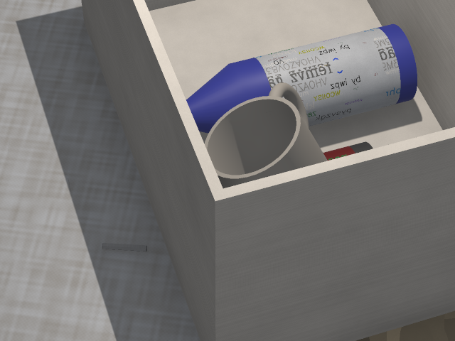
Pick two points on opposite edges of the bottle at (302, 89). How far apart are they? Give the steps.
Actual size ≈ 6.4 cm
Edges: (293, 48), (311, 125)
Apparent size = √((311 − 293)² + (125 − 48)²) = 79 px
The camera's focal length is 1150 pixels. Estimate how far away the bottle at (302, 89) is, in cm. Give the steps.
Depth = focal length × actual size / apparent size = 1150 × 6.4 / 79 = 93.2 cm
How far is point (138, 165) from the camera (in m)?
0.933
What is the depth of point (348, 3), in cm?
105.7
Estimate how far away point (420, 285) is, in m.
0.812
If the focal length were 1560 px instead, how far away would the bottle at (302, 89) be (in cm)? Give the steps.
Depth = focal length × actual size / apparent size = 1560 × 6.4 / 79 = 126.4 cm
